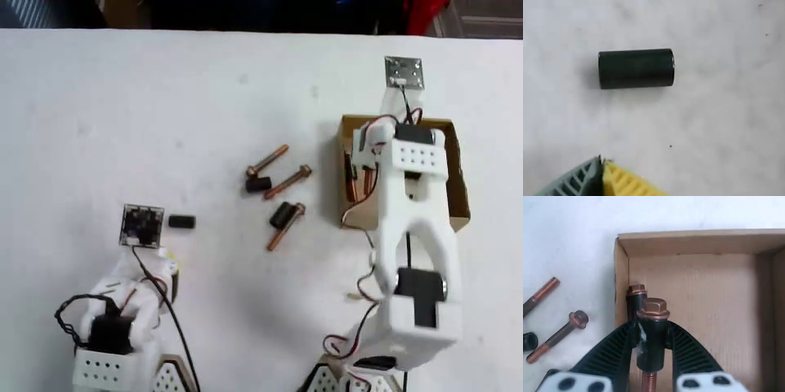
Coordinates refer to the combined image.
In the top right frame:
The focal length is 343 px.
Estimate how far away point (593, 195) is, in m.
0.11
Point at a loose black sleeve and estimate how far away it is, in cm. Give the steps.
Location: (637, 68)
Endpoints: (599, 71), (674, 66)
Span in the image = sqrt((674 - 599)**2 + (71 - 66)**2) = 75 px
Physical span ~ 3.4 cm
Depth = focal length * physical span / span in the image = 343 * 3.4 / 75 = 15.5 cm
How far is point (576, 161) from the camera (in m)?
0.15
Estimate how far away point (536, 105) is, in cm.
16.1
